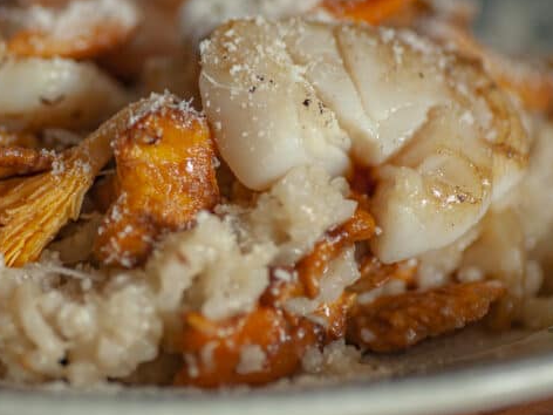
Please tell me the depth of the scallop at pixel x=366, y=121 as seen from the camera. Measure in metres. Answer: The camera is 0.236 m from the scallop at pixel x=366, y=121.
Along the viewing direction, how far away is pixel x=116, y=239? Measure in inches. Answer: That's 8.8 in.
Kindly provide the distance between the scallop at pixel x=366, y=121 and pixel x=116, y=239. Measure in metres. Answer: The distance is about 0.043 m.
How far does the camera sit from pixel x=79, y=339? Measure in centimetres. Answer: Approximately 21.7 cm.
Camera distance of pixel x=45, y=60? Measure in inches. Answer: About 10.1 in.
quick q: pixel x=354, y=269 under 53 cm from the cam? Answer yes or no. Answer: Yes.
